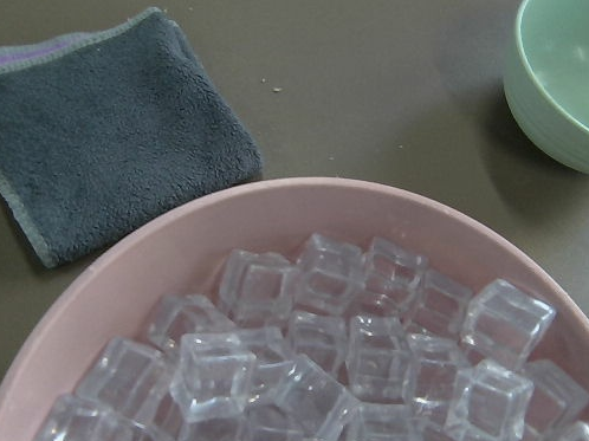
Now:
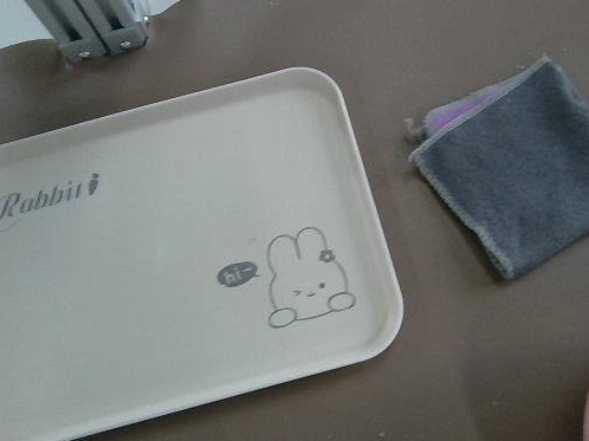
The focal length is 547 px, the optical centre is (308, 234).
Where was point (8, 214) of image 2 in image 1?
out of view
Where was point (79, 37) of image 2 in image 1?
out of view
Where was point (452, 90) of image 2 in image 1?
[37, 35]
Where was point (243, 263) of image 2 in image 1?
out of view
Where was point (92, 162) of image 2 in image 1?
out of view
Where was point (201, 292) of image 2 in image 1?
out of view
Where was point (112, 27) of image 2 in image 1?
out of view
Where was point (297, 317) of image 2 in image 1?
out of view
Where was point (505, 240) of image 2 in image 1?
[47, 214]
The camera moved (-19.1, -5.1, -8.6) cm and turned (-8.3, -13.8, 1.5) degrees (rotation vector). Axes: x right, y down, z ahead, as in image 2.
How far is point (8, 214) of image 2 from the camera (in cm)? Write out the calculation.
Match in image 1: out of view, so can't triangulate
Estimated depth ≈ 40.7 cm
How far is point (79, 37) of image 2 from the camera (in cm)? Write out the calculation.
Match in image 1: out of view, so can't triangulate
Estimated depth ≈ 41.7 cm
